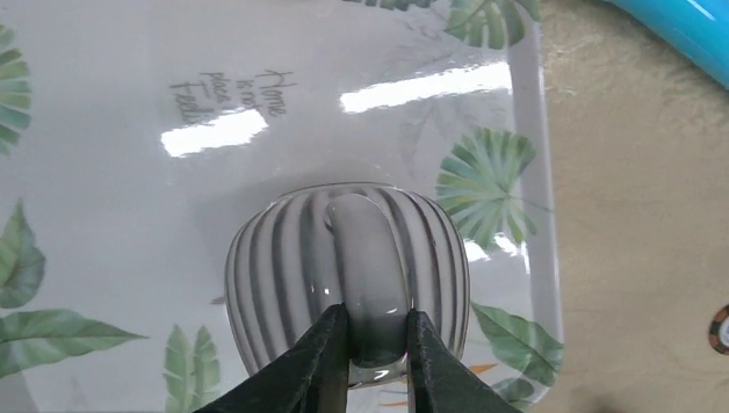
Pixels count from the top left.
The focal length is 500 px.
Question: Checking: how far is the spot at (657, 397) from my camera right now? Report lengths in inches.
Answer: 12.9 in.

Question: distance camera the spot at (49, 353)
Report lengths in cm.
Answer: 26.7 cm.

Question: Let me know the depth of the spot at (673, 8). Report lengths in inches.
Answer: 9.7 in.

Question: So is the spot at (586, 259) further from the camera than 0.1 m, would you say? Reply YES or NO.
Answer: YES.

